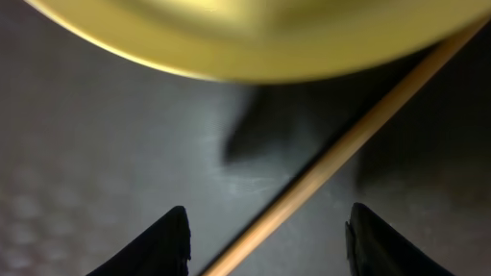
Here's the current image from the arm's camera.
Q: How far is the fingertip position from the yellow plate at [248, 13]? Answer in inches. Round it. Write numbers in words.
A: Three inches.
